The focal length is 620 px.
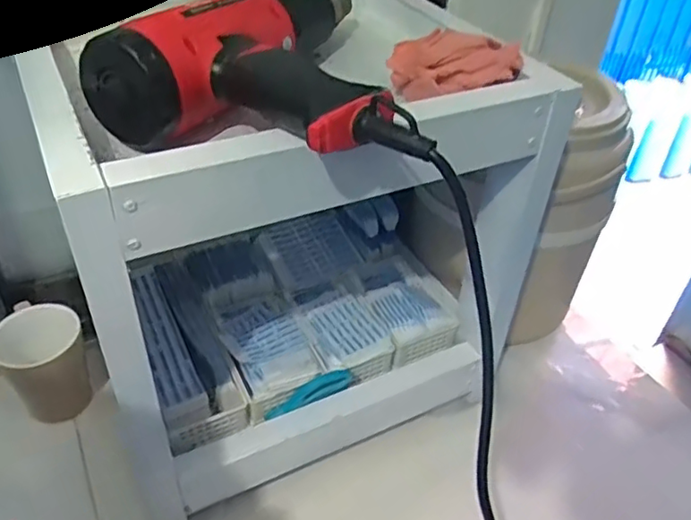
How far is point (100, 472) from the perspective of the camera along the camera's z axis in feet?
1.91

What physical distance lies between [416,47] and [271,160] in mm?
172

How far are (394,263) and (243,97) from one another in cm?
33.8

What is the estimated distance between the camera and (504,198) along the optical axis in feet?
1.71

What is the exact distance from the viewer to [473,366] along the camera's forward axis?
0.62 metres

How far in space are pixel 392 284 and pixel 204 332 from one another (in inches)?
8.04

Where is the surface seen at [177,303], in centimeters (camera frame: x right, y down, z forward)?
(-17.0, 4.4, 62.9)

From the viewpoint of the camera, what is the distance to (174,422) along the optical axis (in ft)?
1.75

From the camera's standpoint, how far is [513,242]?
54.1 cm

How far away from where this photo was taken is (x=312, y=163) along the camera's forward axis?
37.9 cm

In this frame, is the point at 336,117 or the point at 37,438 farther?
the point at 37,438

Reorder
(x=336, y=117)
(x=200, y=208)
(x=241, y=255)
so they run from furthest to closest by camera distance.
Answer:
1. (x=241, y=255)
2. (x=200, y=208)
3. (x=336, y=117)

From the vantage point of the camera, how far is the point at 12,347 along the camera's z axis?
58.3 cm

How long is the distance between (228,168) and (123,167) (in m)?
0.06

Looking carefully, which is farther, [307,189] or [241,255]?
[241,255]

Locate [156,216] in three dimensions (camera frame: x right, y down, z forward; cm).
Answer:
(-10.6, -2.4, 34.8)

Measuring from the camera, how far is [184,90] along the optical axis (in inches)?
15.18

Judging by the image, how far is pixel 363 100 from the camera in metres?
0.33

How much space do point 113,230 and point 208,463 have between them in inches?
9.99

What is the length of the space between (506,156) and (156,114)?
0.27 metres

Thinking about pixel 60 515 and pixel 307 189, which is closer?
pixel 307 189

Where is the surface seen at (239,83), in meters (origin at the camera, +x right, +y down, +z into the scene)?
(-0.067, -0.112, 0.396)

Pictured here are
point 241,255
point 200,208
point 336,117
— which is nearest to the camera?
point 336,117
